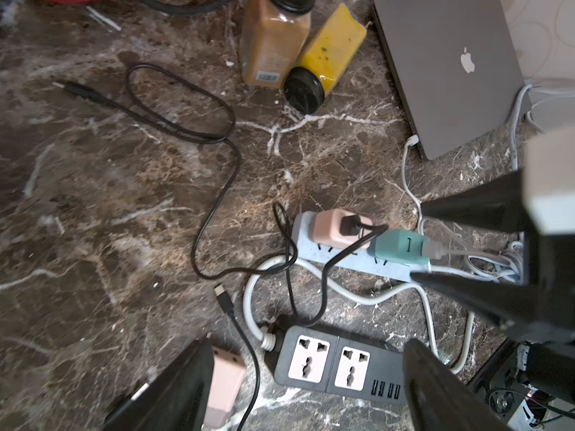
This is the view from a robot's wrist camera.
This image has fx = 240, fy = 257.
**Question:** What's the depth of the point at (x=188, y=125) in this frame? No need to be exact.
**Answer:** 9 inches

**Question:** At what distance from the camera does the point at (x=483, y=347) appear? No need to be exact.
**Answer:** 13 inches

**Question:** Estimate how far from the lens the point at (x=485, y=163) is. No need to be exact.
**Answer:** 15 inches

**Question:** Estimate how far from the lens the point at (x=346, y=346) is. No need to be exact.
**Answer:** 9 inches

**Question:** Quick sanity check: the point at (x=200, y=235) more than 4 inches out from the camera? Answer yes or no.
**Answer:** Yes

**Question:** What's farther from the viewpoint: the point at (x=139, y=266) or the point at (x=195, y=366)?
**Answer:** The point at (x=139, y=266)

